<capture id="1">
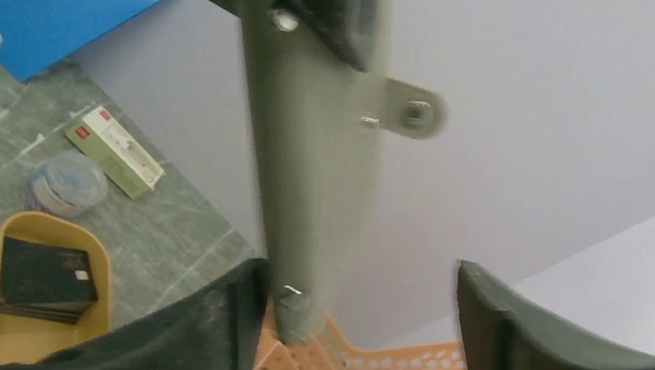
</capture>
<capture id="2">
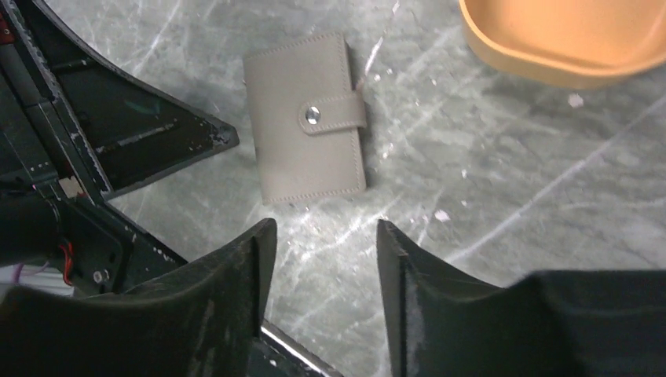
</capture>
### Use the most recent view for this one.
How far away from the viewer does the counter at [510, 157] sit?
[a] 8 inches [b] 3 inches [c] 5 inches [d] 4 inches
[a] 8 inches

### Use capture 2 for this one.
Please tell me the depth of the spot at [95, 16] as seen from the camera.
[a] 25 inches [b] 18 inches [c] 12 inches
[c] 12 inches

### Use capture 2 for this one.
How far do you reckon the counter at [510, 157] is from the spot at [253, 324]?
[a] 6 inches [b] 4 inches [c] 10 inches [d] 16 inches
[a] 6 inches

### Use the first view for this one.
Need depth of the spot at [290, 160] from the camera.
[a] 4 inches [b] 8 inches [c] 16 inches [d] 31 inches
[a] 4 inches

